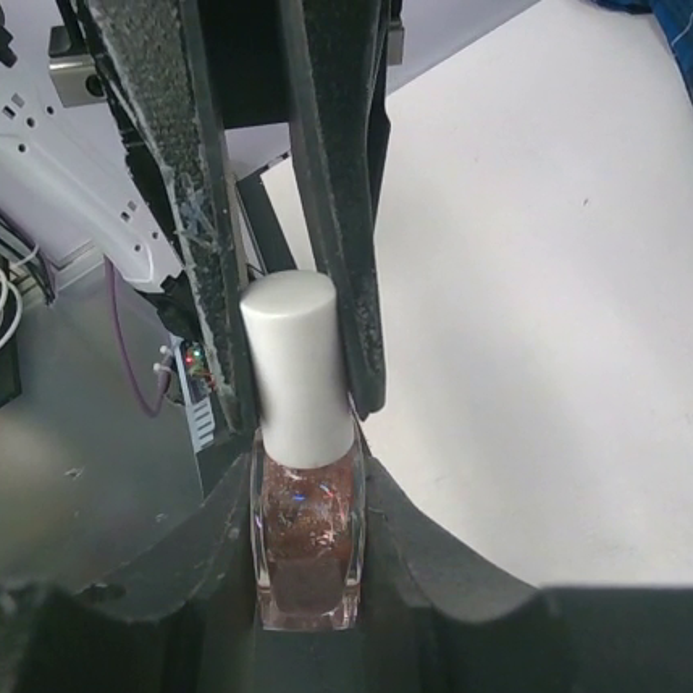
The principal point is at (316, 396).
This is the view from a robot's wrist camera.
- Please state where the small bottle is relative to the camera as three numbers (x, y, z) in inches, using axes x forward, y left, z up.
= 4.4, 0.1, -1.1
